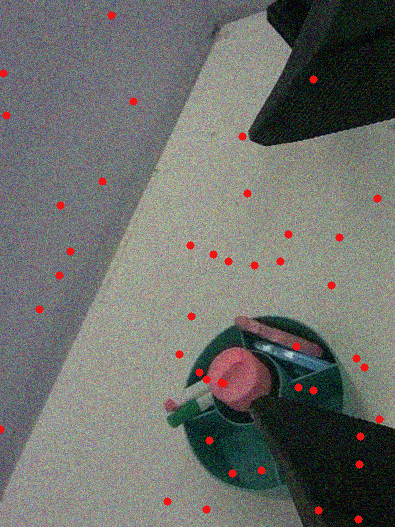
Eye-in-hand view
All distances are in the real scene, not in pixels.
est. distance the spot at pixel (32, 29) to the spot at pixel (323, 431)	690 mm
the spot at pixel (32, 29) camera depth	615 mm
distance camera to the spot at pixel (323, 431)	123 mm
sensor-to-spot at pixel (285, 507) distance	390 mm
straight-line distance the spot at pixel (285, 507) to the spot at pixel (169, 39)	852 mm
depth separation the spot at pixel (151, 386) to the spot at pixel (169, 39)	328 mm
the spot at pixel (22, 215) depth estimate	613 mm
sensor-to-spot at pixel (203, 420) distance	387 mm
